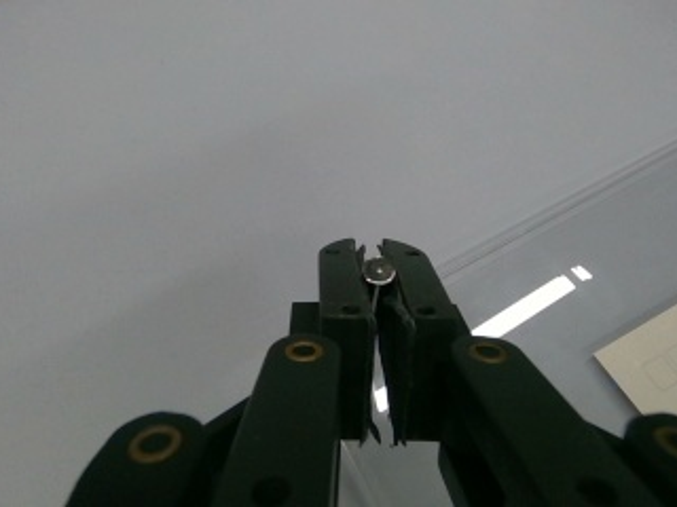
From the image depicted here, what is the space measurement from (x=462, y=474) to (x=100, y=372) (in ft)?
0.387

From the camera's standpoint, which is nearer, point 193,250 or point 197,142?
point 193,250

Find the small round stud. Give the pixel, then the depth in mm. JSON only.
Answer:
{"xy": [379, 273], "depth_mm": 95}

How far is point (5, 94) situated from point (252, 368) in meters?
0.170

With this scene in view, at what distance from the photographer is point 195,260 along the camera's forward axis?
0.162 m

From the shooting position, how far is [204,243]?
16.6 cm

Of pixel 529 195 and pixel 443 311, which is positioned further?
pixel 529 195

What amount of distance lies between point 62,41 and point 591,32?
25.9 cm

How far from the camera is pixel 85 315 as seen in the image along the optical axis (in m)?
0.150

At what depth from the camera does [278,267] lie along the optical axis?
0.162 m

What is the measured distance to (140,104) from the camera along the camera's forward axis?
0.647ft

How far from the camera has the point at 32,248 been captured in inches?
6.36

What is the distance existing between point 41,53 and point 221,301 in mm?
159

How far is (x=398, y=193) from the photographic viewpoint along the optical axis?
180mm

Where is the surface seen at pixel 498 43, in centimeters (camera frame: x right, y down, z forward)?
(7.7, -10.2, 22.5)

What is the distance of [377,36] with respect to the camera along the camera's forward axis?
0.224 m

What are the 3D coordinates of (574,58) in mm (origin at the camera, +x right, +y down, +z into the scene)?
(112, -94, 222)

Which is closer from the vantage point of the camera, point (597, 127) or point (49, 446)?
point (49, 446)
